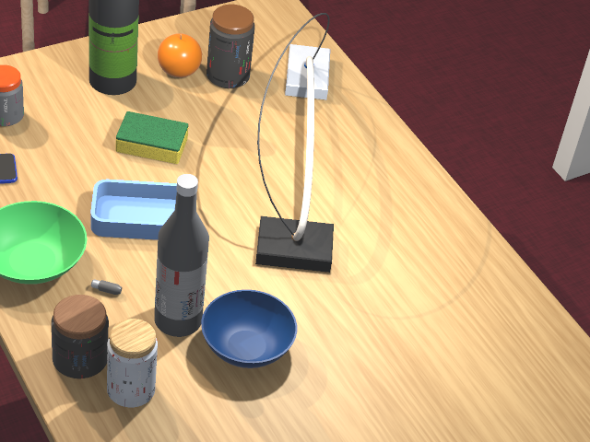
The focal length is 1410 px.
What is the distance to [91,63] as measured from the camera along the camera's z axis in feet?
8.403

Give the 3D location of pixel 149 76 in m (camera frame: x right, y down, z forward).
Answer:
(-0.272, -0.270, 2.635)

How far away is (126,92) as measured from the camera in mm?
2596

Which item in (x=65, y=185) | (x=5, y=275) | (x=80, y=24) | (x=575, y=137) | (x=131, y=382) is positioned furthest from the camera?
(x=80, y=24)

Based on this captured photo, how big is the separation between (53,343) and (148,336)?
16.0 centimetres

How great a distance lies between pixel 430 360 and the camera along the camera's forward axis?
2216mm

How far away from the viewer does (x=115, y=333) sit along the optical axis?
2.021 m

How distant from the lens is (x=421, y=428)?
211.9cm

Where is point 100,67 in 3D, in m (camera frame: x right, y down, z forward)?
(-0.352, -0.278, 2.547)

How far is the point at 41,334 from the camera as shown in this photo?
7.126 ft

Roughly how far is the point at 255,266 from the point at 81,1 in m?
1.723

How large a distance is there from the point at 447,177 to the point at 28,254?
759 mm

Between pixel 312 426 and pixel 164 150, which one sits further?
pixel 164 150

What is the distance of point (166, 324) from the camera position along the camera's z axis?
2.183 meters

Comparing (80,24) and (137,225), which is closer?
(137,225)

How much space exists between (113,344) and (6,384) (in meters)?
0.953

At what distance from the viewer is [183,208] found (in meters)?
2.030

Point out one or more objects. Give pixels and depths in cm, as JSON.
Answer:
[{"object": "jar", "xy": [132, 363], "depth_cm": 201.2}, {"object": "bowl", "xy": [249, 328], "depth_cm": 221.8}]
